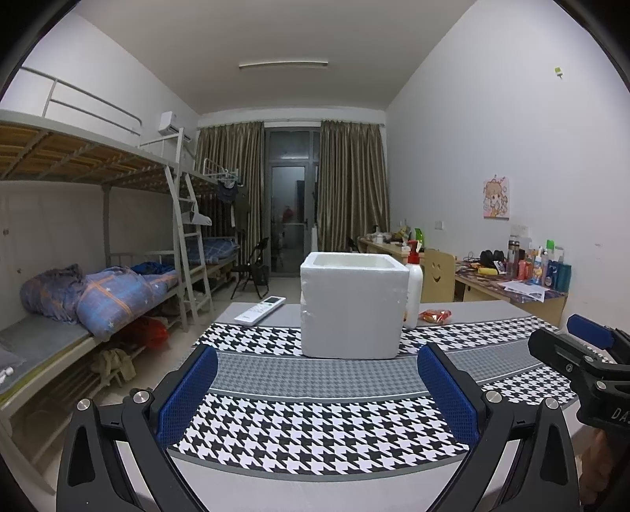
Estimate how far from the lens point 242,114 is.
Close to 11.4 ft.

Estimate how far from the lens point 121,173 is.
Close to 4.8 ft.

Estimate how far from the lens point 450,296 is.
Close to 3.8 ft.

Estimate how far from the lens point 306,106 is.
Close to 11.5 ft.

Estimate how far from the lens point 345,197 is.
Close to 12.5 ft.

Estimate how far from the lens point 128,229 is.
Close to 7.0 ft.

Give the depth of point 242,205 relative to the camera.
Point 242,205 sits about 11.5 ft away.

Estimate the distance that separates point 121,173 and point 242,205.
Straight line: 7.0 ft.

